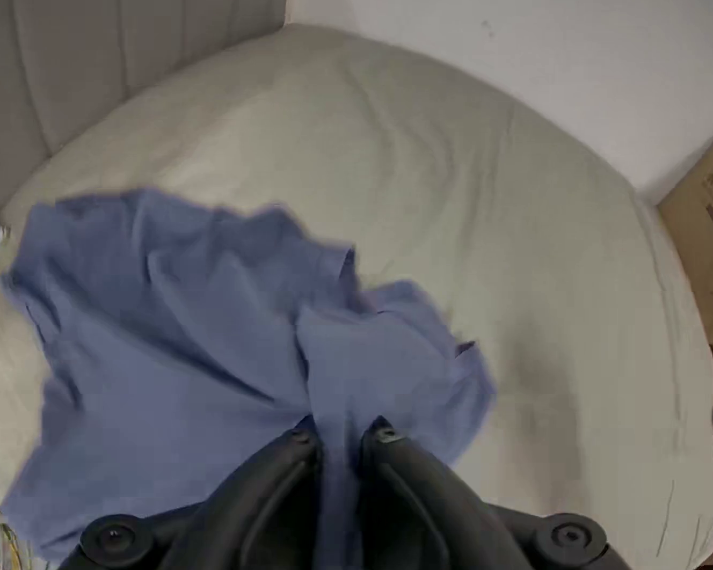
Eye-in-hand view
Q1. Where along the depth axis is the spot at pixel (202, 396), counting from the camera?
A1. around 164 millimetres

Q2. Camera distance of the spot at pixel (128, 156)?
A2. around 274 millimetres

Q3. How much more remote from the camera is the spot at pixel (428, 163) than the spot at pixel (136, 423)?
A3. around 233 millimetres

Q4. Compute the depth of the spot at pixel (493, 41) in camera coordinates.
A4. around 646 millimetres

Q5. Tell me the distance from the camera to the spot at pixel (202, 373).
A5. around 170 millimetres

Q6. How far is the spot at pixel (130, 311) from where the picture was taken?
A6. around 182 millimetres

